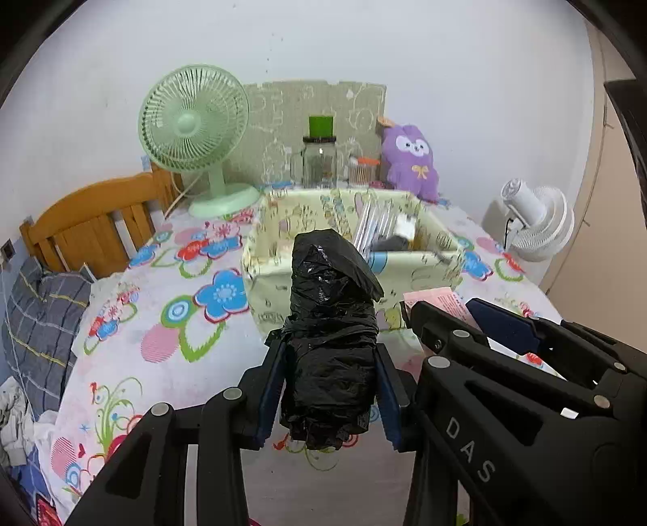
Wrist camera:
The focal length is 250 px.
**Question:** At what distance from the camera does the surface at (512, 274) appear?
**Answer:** 334 mm

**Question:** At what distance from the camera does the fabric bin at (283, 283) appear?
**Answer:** 191 mm

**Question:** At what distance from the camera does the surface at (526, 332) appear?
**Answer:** 94 mm

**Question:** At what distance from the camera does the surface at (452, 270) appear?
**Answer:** 204 mm

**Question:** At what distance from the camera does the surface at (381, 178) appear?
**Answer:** 639 mm

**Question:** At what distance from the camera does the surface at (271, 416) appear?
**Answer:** 76 mm

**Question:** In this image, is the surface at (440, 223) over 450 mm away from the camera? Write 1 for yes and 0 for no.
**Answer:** 0

